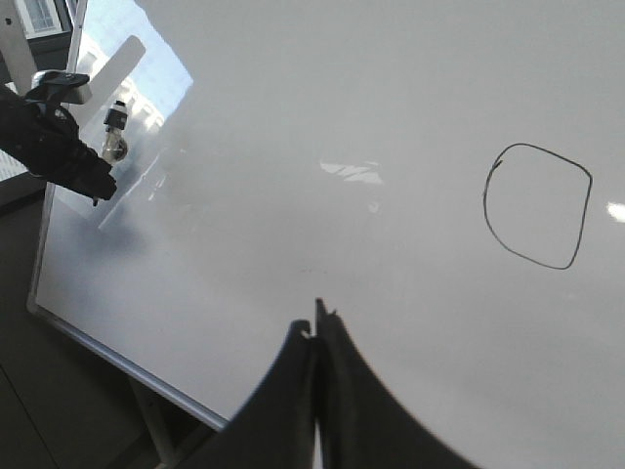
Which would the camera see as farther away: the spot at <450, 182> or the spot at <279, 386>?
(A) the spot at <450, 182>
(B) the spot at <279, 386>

A

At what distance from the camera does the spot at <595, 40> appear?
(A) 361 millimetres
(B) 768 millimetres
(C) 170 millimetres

A

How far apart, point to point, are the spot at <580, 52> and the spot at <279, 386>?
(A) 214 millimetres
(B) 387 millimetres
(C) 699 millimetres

B

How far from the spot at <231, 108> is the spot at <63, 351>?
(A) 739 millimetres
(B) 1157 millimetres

A

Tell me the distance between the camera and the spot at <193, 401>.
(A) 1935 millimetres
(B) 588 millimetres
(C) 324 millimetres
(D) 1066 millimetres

B

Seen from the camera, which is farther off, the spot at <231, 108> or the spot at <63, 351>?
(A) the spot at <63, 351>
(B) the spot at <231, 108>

A

